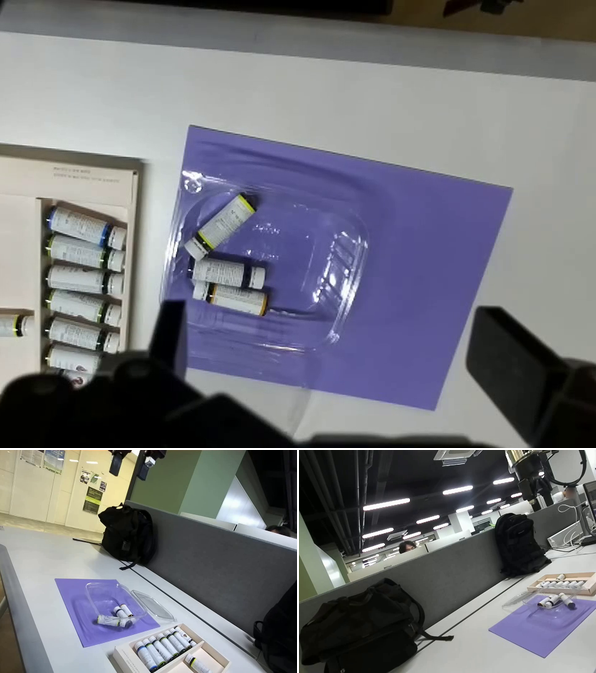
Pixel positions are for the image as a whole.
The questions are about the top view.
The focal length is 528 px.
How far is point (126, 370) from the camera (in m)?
0.114
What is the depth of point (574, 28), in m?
0.645
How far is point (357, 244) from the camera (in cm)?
54.9
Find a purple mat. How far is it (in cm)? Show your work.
Pixel: (424, 252)
Edge pixels: (306, 386), (350, 157)
Apparent size = √((350 − 306)² + (386 − 157)²) = 233 px
Physical size ≈ 25.9 cm
Distance = focal length × physical size / apparent size = 528 × 25.9 / 233 = 58.7 cm
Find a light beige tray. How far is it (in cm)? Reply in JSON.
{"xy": [32, 172], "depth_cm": 50.2}
